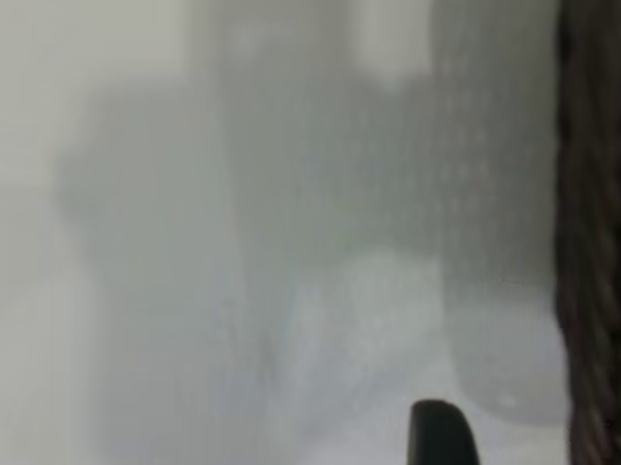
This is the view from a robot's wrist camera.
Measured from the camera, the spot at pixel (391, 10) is 27 centimetres away.
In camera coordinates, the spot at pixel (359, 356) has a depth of 30 centimetres.
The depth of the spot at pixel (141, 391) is 30 centimetres.
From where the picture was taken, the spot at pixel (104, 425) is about 30 centimetres away.
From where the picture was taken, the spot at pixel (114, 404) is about 30 centimetres away.
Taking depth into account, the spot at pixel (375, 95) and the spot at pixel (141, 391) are 13 centimetres apart.
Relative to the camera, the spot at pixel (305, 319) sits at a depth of 29 centimetres.
